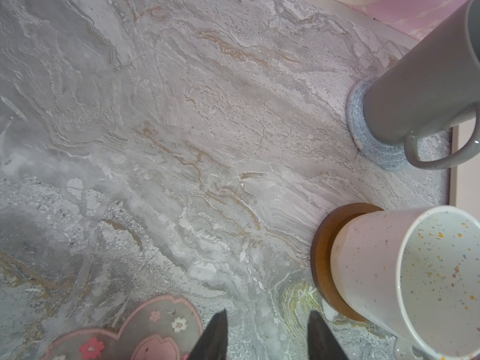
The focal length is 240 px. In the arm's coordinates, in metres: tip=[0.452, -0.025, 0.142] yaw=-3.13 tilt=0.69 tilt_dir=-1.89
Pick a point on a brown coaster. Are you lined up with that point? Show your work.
Brown coaster: at (322, 259)
Where the gripper would land, going straight down: (228, 274)
Error right in the picture ≈ 0.088 m
Error up in the picture ≈ 0.011 m
Picture right, in the arm's axes = (cos(yaw), sin(yaw)) = (cos(-3.13), sin(-3.13)) = (-1.000, -0.012)
Picture up, in the arm's axes = (-sin(yaw), cos(yaw)) = (0.012, -1.000)
Move = error right × picture right + error up × picture up = 0.088 × (-1.000, -0.012) + 0.011 × (0.012, -1.000) = (-0.088, -0.012) m
Target = tip + move = (0.452, -0.025) + (-0.088, -0.012) = (0.364, -0.037) m
Length of the move = √((-0.088)² + (-0.012)²) = 0.089 m
Lined up (within 0.02 m)? 0.089 ≥ 0.02, so no
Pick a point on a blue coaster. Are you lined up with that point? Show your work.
Blue coaster: at (368, 141)
Where the gripper would land, going straight down: (228, 274)
Error right in the picture ≈ 0.153 m
Error up in the picture ≈ 0.129 m
Picture right, in the arm's axes = (cos(yaw), sin(yaw)) = (cos(-3.13), sin(-3.13)) = (-1.000, -0.012)
Picture up, in the arm's axes = (-sin(yaw), cos(yaw)) = (0.012, -1.000)
Move = error right × picture right + error up × picture up = 0.153 × (-1.000, -0.012) + 0.129 × (0.012, -1.000) = (-0.151, -0.131) m
Target = tip + move = (0.452, -0.025) + (-0.151, -0.131) = (0.301, -0.156) m
Length of the move = √((-0.151)² + (-0.131)²) = 0.200 m
Lined up (within 0.02 m)? 0.200 ≥ 0.02, so no
